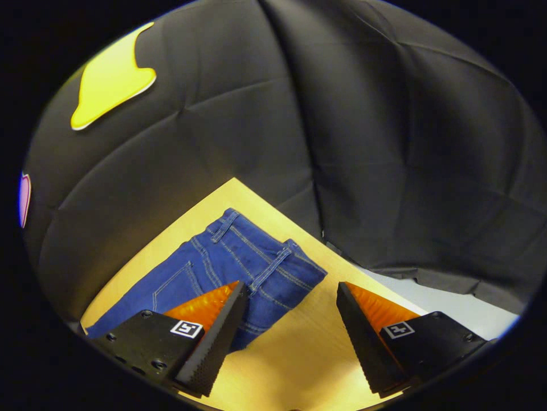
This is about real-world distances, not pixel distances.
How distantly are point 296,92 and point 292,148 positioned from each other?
194 millimetres

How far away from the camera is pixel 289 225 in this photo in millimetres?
261

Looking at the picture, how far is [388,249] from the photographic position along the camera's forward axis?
24.57 inches

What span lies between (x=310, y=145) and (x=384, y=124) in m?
0.25

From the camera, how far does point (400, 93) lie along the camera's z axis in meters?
0.28

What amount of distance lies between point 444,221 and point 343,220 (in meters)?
0.39

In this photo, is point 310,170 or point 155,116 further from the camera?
point 310,170

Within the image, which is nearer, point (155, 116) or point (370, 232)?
point (155, 116)

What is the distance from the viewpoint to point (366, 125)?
40.0cm

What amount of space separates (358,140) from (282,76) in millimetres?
288

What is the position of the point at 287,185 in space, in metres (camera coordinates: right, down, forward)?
(0.044, -0.071, 0.580)

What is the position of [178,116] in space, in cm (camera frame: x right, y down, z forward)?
(-17.7, -18.3, 26.3)

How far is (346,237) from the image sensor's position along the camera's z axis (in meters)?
0.73

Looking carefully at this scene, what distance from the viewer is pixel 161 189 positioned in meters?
0.31

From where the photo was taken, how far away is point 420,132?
0.32m

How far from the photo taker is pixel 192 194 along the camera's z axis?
14.64 inches

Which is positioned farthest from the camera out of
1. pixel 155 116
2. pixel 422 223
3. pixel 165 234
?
pixel 422 223

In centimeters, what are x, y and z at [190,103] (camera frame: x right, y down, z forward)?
(-15.9, -21.3, 26.4)

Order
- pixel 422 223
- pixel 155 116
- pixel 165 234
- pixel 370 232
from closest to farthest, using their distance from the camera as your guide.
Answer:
1. pixel 155 116
2. pixel 165 234
3. pixel 422 223
4. pixel 370 232

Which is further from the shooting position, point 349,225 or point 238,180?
point 349,225

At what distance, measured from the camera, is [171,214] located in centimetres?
35.0

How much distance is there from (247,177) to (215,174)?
9.4 cm

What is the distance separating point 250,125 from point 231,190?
0.585ft
